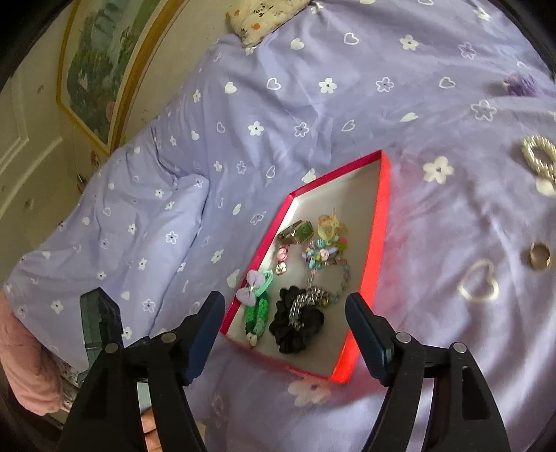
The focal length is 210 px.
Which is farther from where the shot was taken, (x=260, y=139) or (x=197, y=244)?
(x=197, y=244)

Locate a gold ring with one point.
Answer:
(539,255)

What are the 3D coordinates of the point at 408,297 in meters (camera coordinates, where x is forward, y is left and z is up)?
(0.148, -0.102, -0.048)

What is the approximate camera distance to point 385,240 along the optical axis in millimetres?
203

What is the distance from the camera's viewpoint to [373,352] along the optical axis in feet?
0.24

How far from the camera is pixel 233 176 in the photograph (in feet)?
2.22

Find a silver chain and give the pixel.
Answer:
[306,302]

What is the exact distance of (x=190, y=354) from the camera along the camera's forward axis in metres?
0.07

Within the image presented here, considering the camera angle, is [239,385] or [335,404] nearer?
[335,404]

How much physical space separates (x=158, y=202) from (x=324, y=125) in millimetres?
783

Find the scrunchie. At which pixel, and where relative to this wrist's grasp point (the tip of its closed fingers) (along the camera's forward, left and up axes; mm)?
(295,327), offset (73, -12, -53)

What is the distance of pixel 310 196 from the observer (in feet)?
1.28

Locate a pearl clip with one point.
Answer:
(538, 156)

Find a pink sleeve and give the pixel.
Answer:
(24,364)

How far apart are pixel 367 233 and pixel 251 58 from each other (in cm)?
55.5

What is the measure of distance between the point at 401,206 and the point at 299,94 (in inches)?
16.10

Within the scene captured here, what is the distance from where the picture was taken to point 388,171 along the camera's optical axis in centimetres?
25.1

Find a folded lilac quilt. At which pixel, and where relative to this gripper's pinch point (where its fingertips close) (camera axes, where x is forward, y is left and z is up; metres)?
(138, 222), offset (0.620, 0.602, 0.103)

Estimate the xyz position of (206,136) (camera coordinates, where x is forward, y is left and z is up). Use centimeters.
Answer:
(64.3, 25.9, 35.1)

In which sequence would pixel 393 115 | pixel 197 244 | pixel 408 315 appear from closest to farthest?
pixel 408 315 → pixel 393 115 → pixel 197 244

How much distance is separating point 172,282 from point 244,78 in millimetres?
663

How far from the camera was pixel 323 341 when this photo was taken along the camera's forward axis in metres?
0.18

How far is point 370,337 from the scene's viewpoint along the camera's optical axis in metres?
0.08
